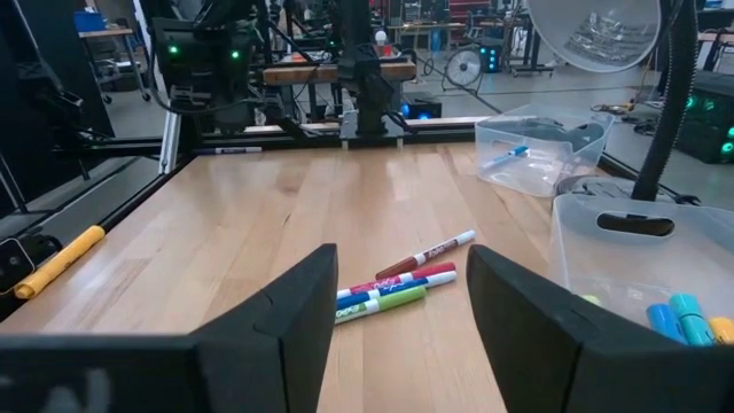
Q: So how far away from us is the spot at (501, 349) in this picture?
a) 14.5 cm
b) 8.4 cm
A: b
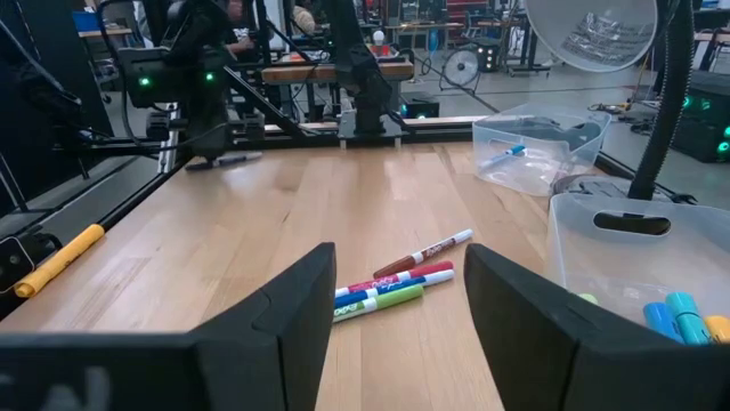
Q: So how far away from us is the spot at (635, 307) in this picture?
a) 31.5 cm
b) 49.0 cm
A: a
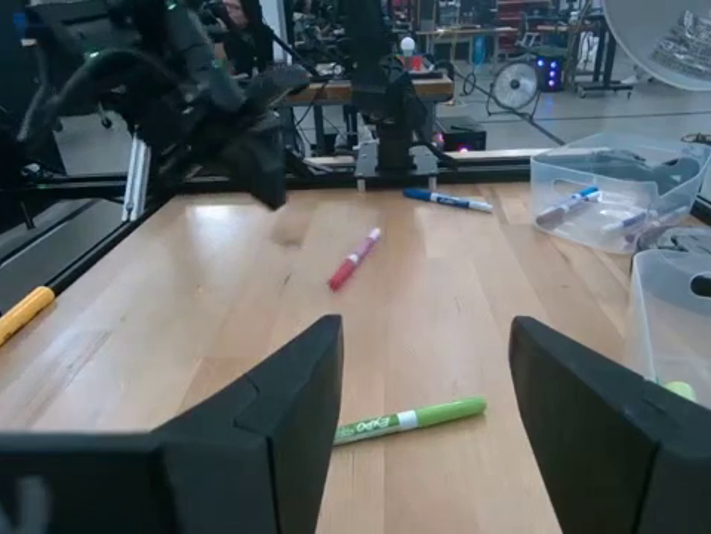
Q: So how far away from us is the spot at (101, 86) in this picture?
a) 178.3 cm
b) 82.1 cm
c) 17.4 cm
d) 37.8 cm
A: d
